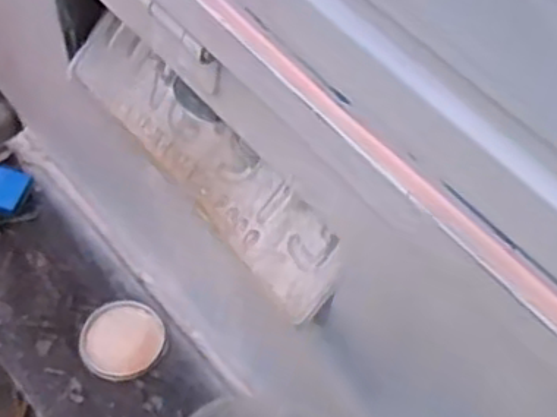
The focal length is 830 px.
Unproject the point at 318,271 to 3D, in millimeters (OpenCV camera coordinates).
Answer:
(37, 53, 730)

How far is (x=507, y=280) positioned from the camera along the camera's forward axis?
17.87 inches

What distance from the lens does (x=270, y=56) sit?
1.774 ft

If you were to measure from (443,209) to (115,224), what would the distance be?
0.687 meters

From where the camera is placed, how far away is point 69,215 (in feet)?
3.605

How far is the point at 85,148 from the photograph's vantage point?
3.721 ft

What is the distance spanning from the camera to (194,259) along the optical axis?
99.2 centimetres

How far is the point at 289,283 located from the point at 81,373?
348 mm

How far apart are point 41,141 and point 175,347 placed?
0.366m

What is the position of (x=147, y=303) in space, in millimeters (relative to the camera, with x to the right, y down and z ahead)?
(-154, 111, 1029)

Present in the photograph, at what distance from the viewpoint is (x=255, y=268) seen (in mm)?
754

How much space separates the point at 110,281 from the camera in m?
1.046

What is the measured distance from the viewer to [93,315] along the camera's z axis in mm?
1006

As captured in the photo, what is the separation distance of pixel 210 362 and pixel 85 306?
0.163 metres

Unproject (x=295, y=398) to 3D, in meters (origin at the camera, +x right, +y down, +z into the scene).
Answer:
(0.019, 0.180, 0.817)

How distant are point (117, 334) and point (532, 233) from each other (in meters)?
0.643

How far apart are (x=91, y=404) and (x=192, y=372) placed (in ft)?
0.373

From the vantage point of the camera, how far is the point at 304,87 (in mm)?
529
